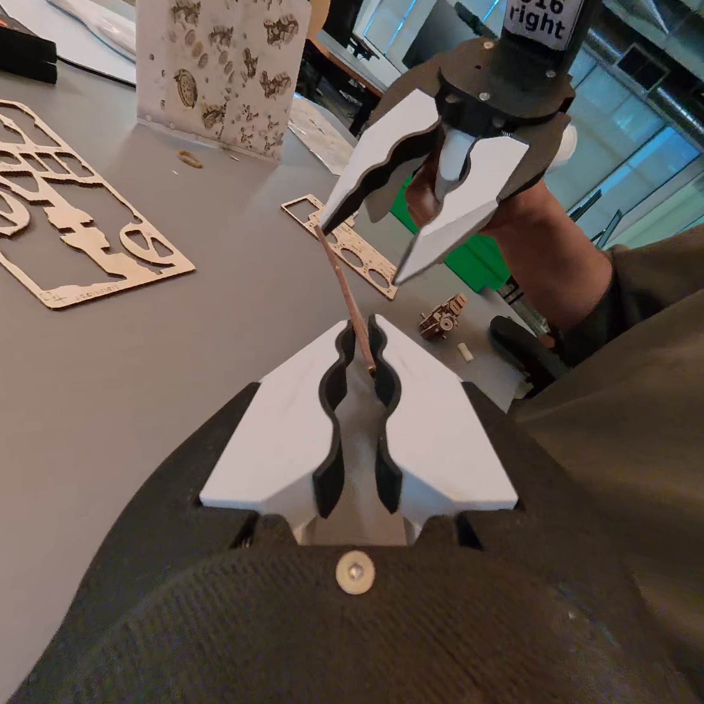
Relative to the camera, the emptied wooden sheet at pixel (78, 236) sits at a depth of 0.196 m.
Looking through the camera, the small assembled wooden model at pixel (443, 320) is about 0.344 m away.
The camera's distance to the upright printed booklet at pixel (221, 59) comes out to 0.317 m.
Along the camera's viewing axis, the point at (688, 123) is 4.344 m out.
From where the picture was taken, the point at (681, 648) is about 0.154 m away.
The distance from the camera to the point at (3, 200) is 0.185 m.
